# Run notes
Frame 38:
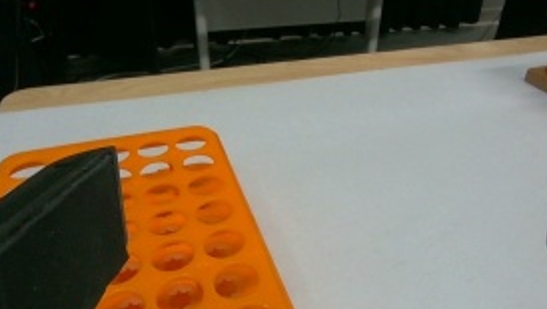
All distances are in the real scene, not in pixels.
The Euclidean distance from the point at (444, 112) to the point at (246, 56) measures one hundred eighty-one centimetres.
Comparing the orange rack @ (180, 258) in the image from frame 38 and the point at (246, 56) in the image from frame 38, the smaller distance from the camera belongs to the orange rack @ (180, 258) in the image from frame 38.
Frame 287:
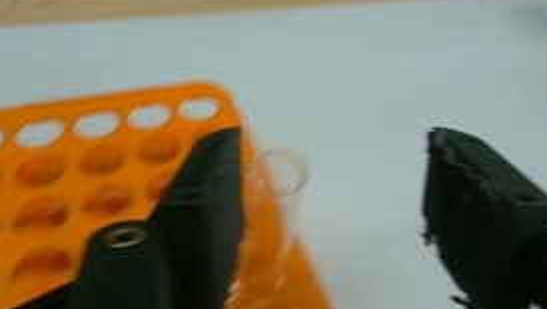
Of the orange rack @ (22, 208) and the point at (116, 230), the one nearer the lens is the point at (116, 230).
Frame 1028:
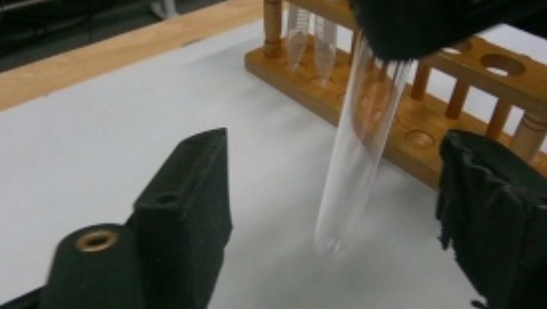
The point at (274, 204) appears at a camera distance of twenty-six centimetres.
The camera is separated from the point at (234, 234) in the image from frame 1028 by twenty-five centimetres.
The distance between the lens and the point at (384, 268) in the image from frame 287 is twenty-one centimetres.
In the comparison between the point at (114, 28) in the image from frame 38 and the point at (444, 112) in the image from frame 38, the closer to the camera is the point at (444, 112) in the image from frame 38.
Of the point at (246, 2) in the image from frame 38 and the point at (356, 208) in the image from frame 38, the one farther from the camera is the point at (246, 2) in the image from frame 38.
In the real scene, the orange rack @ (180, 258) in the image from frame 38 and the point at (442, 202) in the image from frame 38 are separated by nineteen centimetres, point to point.
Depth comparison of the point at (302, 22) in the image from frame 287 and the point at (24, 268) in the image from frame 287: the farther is the point at (302, 22) in the image from frame 287.
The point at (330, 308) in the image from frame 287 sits fourteen centimetres from the camera.
